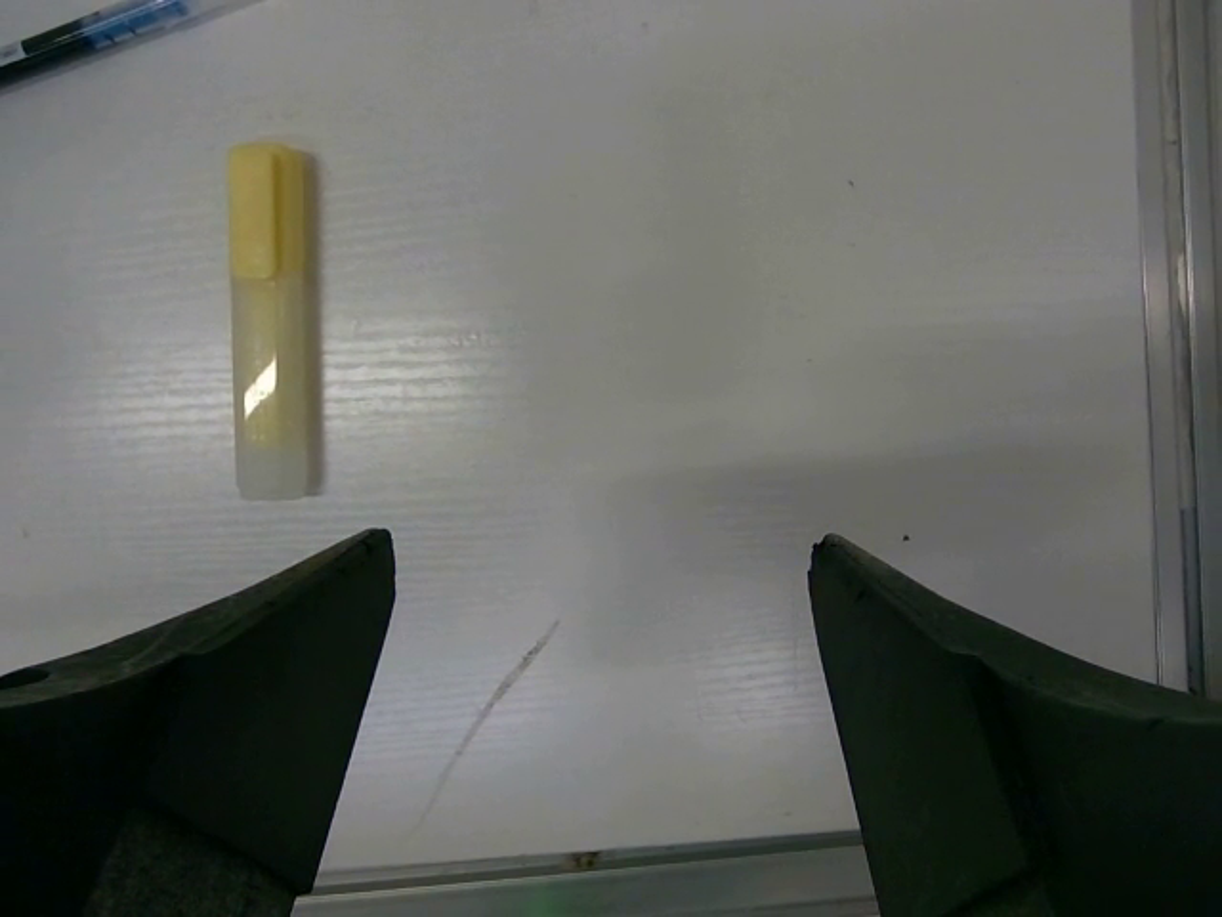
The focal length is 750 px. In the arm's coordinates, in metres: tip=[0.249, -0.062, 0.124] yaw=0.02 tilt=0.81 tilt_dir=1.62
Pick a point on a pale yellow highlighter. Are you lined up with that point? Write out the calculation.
Pale yellow highlighter: pixel (270, 344)
Going straight down, the gripper lands at: (622, 488)
Error right in the image ~ -0.117 m
Error up in the image ~ 0.048 m
Image right, in the arm's axes = (cos(yaw), sin(yaw)) = (cos(0.02), sin(0.02)) = (1.000, 0.020)
Image up, in the arm's axes = (-sin(yaw), cos(yaw)) = (-0.020, 1.000)
Move = error right * image right + error up * image up = -0.117 * (1.000, 0.020) + 0.048 * (-0.020, 1.000) = (-0.118, 0.046) m
Target = tip + move = (0.249, -0.062) + (-0.118, 0.046) = (0.131, -0.016) m
Length of the move = sqrt((-0.118)**2 + 0.046**2) = 0.127 m
Lined up (within 0.02 m)? 0.127 >= 0.02, so no
